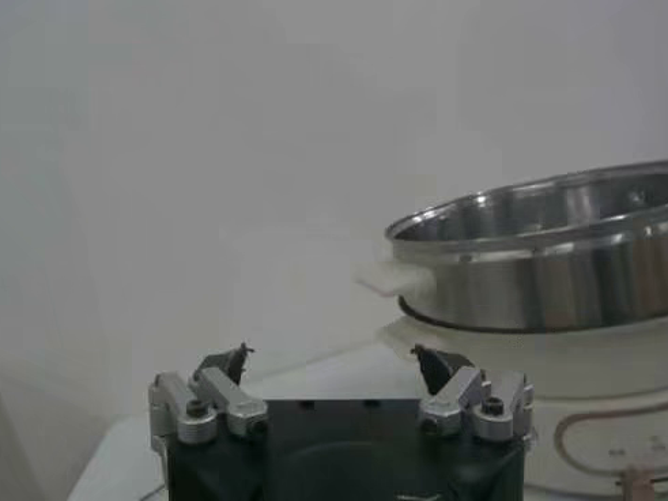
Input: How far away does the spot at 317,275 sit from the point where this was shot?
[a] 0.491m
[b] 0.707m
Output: [b]
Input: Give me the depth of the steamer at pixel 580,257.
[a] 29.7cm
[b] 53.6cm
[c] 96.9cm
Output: [a]
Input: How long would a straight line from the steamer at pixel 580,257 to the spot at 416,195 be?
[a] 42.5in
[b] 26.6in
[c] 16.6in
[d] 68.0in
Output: [c]
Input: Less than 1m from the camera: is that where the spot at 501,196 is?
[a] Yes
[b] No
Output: [a]
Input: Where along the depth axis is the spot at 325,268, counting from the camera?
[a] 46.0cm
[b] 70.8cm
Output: [b]
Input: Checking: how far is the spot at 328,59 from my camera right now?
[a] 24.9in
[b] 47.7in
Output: [a]
